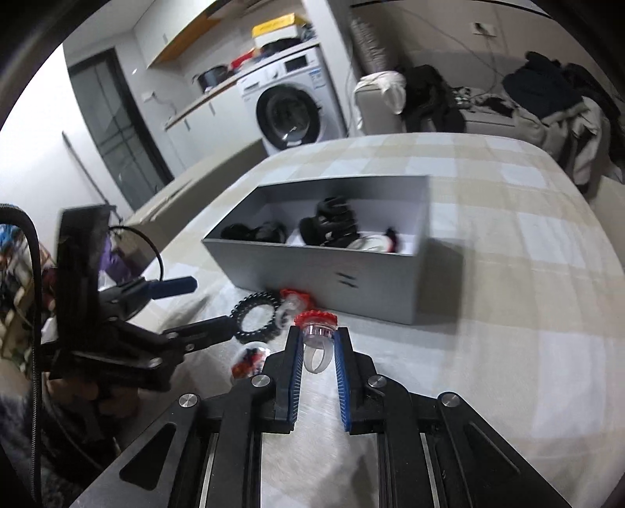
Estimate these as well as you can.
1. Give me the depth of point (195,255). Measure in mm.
328 mm
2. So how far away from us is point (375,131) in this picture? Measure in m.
0.984 m
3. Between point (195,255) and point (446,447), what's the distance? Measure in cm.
36.6 cm
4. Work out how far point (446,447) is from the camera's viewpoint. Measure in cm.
4.9 cm
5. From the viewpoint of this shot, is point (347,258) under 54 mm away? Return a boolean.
false
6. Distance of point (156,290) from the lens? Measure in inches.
8.1 in
